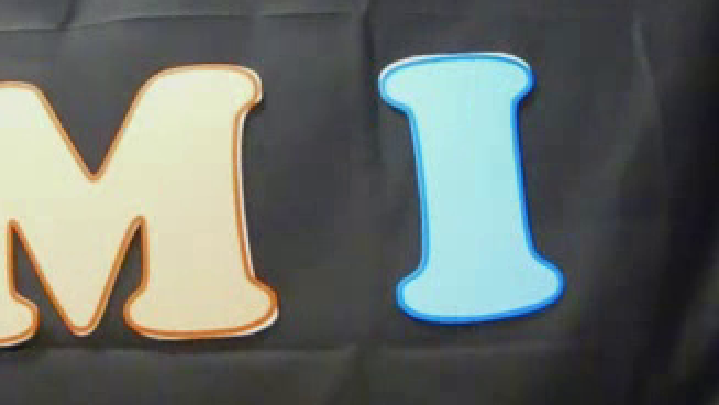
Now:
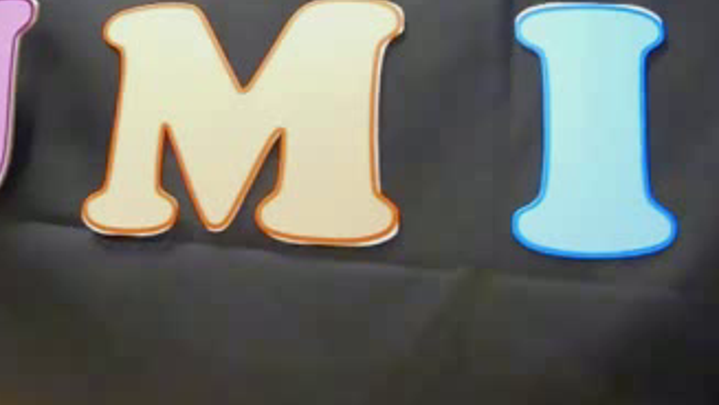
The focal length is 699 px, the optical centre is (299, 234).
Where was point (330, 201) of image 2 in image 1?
[202, 291]
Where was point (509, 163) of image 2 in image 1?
[386, 232]
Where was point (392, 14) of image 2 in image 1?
[248, 80]
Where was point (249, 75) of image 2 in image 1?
[99, 160]
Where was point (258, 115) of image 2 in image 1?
[113, 204]
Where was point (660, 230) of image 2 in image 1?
[547, 284]
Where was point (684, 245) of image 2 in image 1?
[572, 295]
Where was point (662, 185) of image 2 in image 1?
[545, 239]
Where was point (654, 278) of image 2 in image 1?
[545, 331]
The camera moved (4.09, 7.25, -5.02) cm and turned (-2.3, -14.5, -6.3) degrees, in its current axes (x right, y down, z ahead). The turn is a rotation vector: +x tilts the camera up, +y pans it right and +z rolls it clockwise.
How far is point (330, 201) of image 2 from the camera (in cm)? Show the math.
Same point in image 1: (202, 291)
Lens distortion: too large to triangulate
Estimated depth ≈ 73.9 cm
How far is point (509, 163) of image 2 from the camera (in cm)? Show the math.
Same point in image 1: (386, 232)
Lens distortion: too large to triangulate
Estimated depth ≈ 70.3 cm
